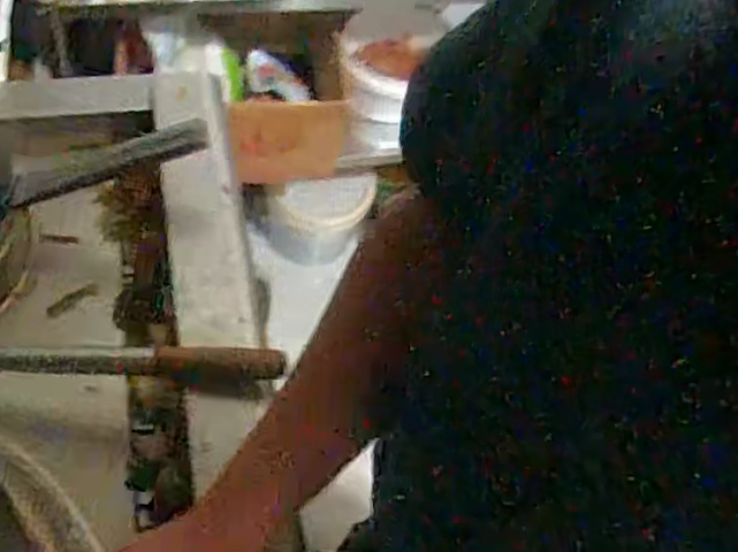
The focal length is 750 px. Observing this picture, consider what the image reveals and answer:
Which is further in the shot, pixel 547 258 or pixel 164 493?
pixel 164 493

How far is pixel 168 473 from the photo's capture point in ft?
2.161

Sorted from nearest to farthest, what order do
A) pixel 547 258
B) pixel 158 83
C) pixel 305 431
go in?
pixel 547 258, pixel 305 431, pixel 158 83

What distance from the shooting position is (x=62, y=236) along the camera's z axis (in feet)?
2.490

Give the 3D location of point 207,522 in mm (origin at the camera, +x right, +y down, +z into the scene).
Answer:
(-101, 148, 481)

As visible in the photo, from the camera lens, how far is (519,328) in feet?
1.470

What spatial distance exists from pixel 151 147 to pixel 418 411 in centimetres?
37.2

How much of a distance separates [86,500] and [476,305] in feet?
1.327

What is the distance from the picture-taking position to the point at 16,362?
0.621 metres

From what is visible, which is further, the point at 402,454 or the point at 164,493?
the point at 164,493

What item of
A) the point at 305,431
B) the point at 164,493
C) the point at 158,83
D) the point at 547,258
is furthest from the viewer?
the point at 158,83

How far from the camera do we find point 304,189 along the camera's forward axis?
1440 mm

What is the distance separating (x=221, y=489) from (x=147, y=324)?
28.2 cm

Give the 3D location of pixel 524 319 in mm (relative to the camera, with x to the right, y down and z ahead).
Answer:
(83, 21, 446)

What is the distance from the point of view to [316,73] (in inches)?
50.75

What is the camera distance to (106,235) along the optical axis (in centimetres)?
77.7

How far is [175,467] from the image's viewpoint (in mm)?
659

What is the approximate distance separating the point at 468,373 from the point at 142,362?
30.4 cm

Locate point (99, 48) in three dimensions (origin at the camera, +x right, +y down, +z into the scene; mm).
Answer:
(-395, -330, 1024)

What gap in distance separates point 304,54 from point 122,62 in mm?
314

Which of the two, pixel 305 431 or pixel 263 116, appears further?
pixel 263 116

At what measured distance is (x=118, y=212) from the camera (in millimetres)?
787

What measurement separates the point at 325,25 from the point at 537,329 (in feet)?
2.859
